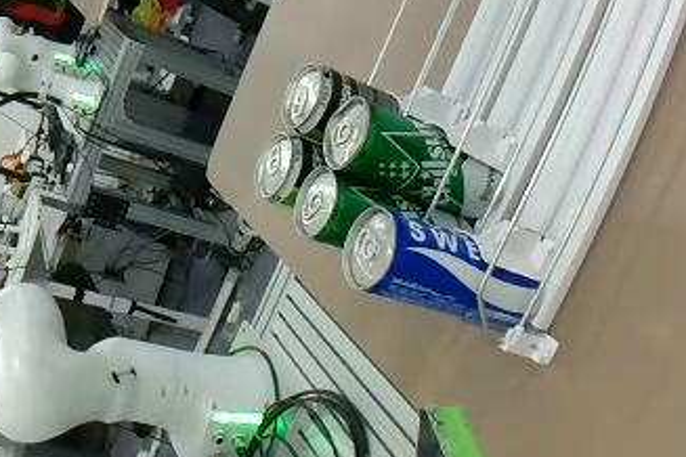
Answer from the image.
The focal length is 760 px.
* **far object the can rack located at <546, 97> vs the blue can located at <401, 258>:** the can rack
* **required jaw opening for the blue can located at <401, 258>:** 0.049 m
